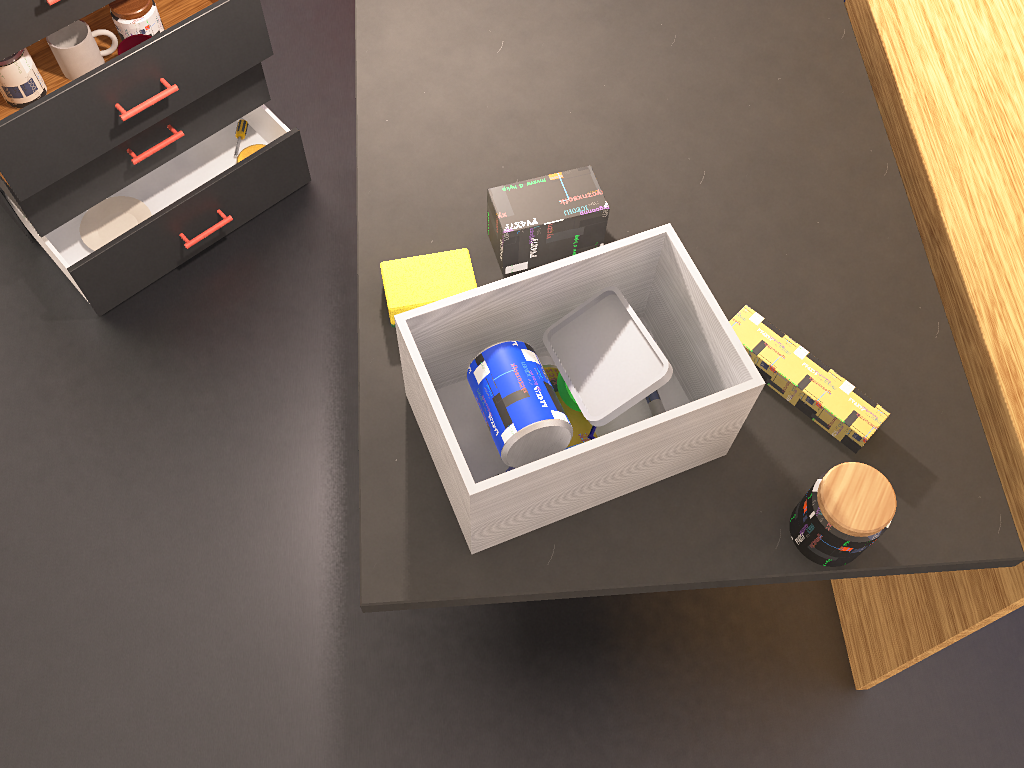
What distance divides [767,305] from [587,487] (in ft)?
1.163

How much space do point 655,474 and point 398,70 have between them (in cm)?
66.7

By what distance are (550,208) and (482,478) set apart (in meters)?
0.319

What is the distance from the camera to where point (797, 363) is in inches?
43.26

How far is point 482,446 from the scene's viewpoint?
1079mm

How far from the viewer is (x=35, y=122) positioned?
1.584 meters

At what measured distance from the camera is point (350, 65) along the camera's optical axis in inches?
90.37

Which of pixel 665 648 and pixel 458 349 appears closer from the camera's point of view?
pixel 458 349

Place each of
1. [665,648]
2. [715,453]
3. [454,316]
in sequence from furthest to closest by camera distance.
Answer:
[665,648]
[715,453]
[454,316]

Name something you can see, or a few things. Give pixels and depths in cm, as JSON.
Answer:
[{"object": "tray", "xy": [606, 356], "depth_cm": 98.7}, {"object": "box", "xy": [546, 218], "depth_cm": 112.4}]

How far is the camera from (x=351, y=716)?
163.2cm

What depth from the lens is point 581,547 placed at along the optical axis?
40.66 inches

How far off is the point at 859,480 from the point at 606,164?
531 millimetres

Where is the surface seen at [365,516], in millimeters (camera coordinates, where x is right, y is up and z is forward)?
(-154, -140, 1042)

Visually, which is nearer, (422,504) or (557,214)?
(422,504)

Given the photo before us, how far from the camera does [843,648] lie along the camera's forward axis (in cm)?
170.5

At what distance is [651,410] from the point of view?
109.4 centimetres

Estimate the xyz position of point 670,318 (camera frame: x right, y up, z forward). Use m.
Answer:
(0.173, 0.072, 1.082)
